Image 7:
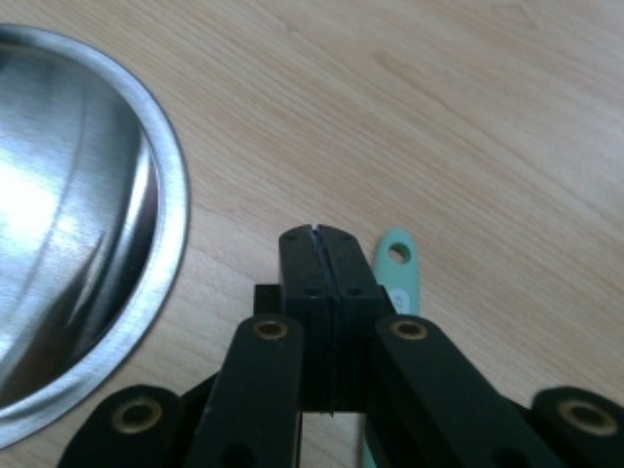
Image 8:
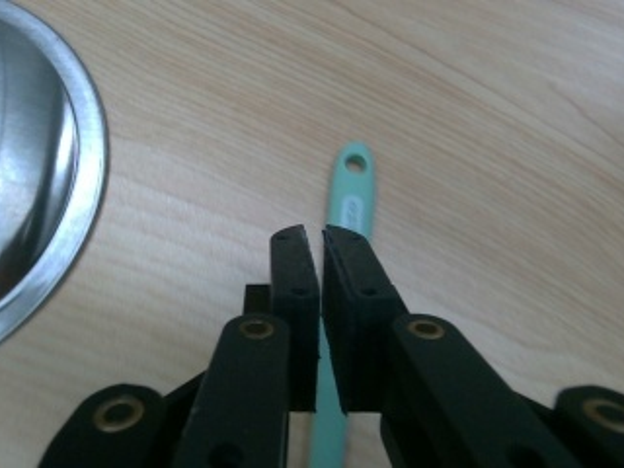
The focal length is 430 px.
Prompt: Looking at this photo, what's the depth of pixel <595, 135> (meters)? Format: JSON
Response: {"result_m": 0.17}

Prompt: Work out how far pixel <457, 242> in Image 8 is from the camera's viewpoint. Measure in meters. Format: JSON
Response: {"result_m": 0.15}

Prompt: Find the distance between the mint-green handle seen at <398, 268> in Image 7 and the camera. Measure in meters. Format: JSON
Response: {"result_m": 0.14}

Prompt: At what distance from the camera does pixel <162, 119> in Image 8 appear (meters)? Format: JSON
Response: {"result_m": 0.15}

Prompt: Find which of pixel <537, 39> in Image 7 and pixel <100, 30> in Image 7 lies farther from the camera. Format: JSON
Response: {"result": "pixel <537, 39> in Image 7"}

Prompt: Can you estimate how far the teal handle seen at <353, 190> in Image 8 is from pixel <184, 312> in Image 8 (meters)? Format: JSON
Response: {"result_m": 0.07}

